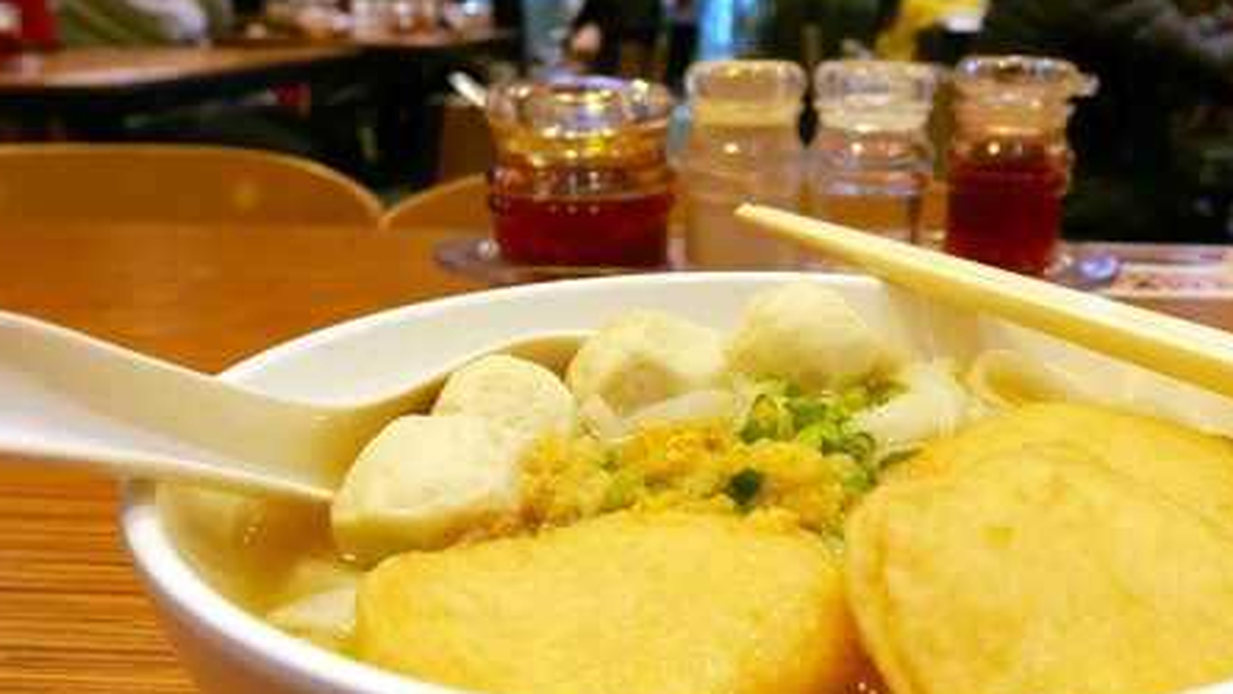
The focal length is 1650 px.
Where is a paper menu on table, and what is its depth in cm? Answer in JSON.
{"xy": [1203, 276], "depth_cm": 61.2}
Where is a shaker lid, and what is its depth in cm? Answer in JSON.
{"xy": [1023, 79], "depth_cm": 60.1}
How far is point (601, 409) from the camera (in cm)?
33.5
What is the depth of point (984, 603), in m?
0.25
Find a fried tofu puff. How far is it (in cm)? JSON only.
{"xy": [623, 623], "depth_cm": 25.4}
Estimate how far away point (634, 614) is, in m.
0.26
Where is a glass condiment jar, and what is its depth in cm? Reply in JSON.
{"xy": [1012, 159], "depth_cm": 58.1}
